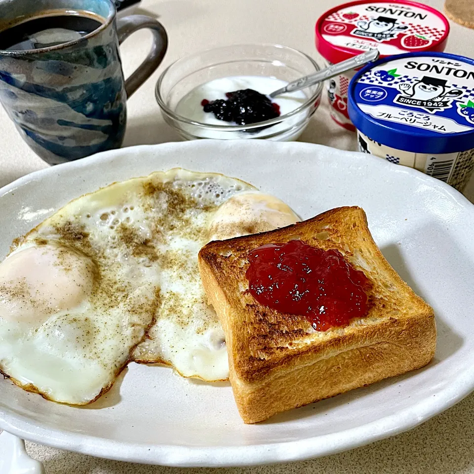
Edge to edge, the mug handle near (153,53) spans 3.4 centimeters.
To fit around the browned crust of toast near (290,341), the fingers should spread 10.7 centimeters.
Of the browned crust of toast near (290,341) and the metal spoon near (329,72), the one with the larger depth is the metal spoon.
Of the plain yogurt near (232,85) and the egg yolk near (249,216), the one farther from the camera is the plain yogurt.
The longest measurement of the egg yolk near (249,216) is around 4.9 centimeters.
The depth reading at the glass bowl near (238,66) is 57.5 centimeters.
